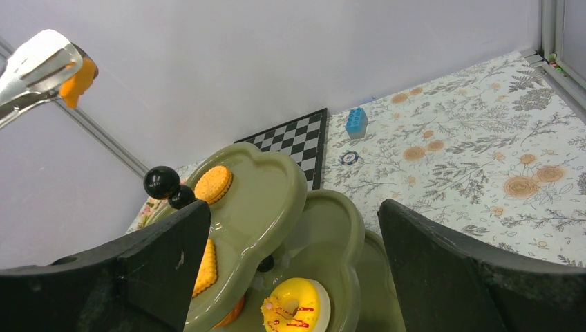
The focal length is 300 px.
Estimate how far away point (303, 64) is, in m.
0.731
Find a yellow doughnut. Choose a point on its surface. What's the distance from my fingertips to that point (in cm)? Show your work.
Where the fingertips would meet: pixel (294, 206), depth ≈ 14.9 cm
Yellow doughnut: pixel (296, 308), depth ≈ 28.6 cm
Ahead = object depth - fingertip depth = 28.6 - 14.9 = 13.7 cm
Right of the fingertips ≈ 0.1 cm
Down from the fingertips ≈ 11.5 cm
Distance = sqrt(ahead^2 + right^2 + down^2) = sqrt(13.7^2 + 0.1^2 + 11.5^2) = 17.9 cm
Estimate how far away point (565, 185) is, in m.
0.398
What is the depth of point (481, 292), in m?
0.068
